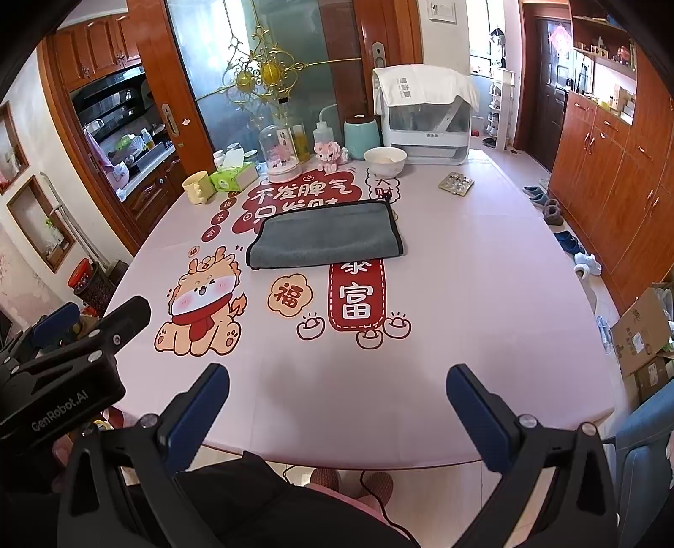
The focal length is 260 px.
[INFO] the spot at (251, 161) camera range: 78.9 cm.
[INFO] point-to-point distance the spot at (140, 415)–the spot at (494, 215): 85.3 cm.
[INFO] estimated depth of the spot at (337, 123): 78.2 cm.
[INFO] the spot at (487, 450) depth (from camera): 6.5 cm.
